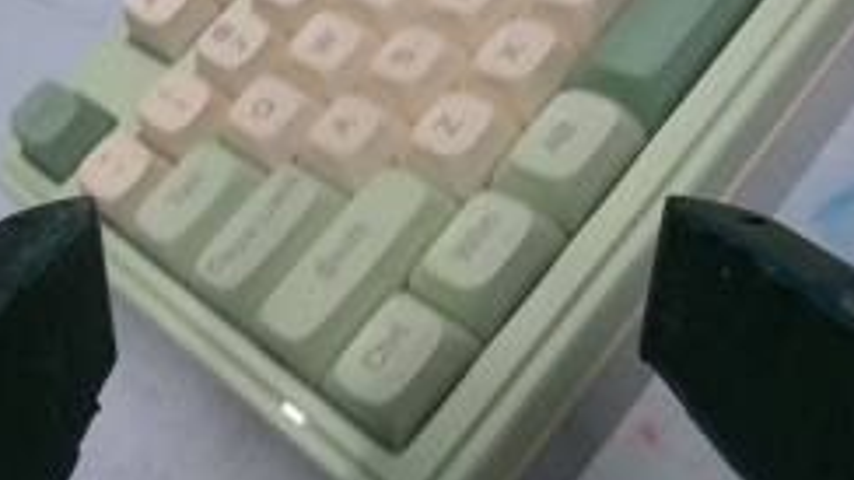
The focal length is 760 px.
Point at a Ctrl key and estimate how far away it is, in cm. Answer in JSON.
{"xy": [404, 362], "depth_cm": 12.0}
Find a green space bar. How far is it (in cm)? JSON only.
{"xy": [670, 29], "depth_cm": 13.1}
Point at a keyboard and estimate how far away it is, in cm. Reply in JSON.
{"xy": [418, 75], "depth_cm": 14.5}
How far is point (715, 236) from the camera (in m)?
0.09
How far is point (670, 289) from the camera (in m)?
0.10
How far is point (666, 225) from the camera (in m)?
0.10
